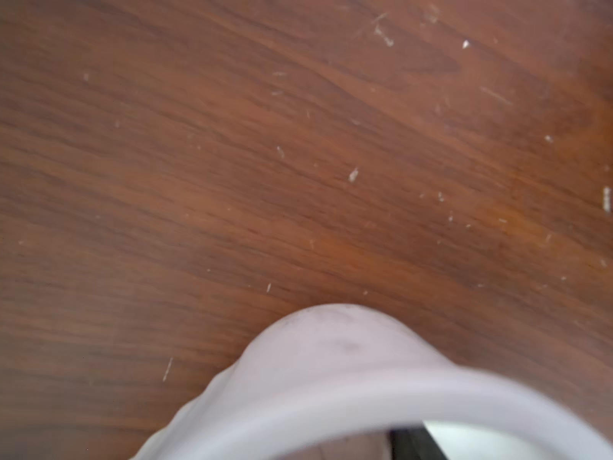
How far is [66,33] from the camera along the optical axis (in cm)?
8.4

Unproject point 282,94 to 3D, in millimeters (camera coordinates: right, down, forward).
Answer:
(-8, -42, 88)

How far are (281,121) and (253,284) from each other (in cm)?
5.4

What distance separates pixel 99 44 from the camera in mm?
84

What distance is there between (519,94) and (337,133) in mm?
69

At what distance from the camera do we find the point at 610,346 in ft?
0.34

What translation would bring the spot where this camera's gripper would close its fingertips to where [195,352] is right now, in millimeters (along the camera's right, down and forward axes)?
(-46, -11, 3)

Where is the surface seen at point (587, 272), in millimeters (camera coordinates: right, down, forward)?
(117, 16, 99)

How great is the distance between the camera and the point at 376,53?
0.288 feet

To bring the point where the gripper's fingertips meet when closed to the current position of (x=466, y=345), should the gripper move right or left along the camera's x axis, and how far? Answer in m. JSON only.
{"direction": "right", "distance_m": 0.059}

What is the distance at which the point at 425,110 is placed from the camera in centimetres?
9.0

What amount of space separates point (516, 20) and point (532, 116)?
32mm

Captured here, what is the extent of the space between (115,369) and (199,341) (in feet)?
0.10

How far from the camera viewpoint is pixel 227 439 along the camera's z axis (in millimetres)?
67

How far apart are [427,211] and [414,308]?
0.04 meters

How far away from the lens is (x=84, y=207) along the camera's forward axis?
8.9 cm

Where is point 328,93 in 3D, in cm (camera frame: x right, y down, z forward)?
(0.8, -4.3, 8.8)

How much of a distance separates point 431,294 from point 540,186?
0.06 meters

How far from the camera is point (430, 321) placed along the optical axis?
0.10 m

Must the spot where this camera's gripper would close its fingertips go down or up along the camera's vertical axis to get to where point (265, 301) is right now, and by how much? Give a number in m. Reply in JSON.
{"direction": "up", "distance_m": 0.029}

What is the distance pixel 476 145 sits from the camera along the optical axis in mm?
92

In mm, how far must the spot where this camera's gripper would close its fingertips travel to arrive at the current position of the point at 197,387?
46
